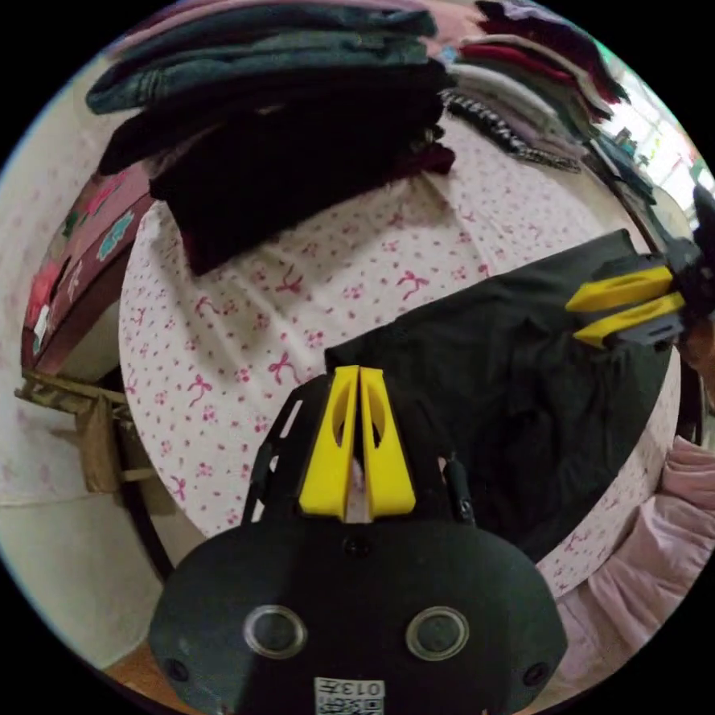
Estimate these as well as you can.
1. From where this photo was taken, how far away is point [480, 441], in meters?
0.183 meters
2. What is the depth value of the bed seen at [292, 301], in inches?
9.0 inches
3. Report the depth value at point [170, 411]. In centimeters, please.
20.1 centimeters
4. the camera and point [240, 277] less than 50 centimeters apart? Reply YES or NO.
YES
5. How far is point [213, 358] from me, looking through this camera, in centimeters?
21.4 centimeters
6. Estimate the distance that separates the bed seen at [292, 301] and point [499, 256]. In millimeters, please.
261 millimeters
